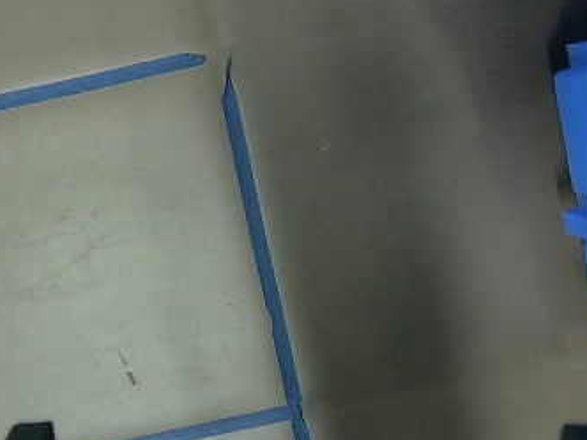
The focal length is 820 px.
- Find the real distance, not the image one, between the surface at (356, 341) and the surface at (142, 174). Report lengths in cm. Roughly is fine. Answer in JSON.
- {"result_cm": 18}
- how far away is the surface at (425, 402) from the camera in this shot
Report lengths in cm. Roughly is fine. Answer in JSON.
- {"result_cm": 55}
- Checking: how far is the surface at (41, 166) from my camera right now in cm? Roughly is fine. Answer in JSON.
- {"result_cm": 52}
- How much distance separates the camera from the surface at (356, 341) in cm? Roughly is fine. Answer in JSON.
- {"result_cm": 54}
- Could you estimate how far the surface at (142, 174) is from the camera in cm? Roughly is fine. Answer in JSON.
- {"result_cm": 52}
